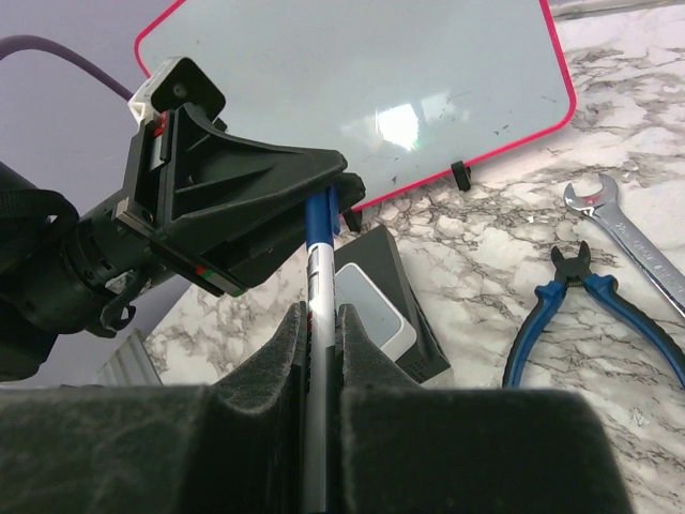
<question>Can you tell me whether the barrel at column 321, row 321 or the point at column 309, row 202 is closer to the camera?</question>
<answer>barrel at column 321, row 321</answer>
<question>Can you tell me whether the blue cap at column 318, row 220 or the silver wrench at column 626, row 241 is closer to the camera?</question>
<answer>blue cap</answer>
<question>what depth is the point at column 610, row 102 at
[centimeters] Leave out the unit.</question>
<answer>43</answer>
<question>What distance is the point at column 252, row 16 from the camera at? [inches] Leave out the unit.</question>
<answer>17</answer>
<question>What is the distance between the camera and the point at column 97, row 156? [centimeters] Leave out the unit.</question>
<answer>61</answer>
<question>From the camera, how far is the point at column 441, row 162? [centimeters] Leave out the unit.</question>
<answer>47</answer>
